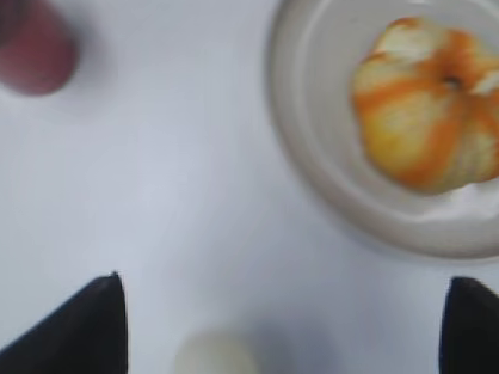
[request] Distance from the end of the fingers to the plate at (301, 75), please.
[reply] ~24.5 cm.
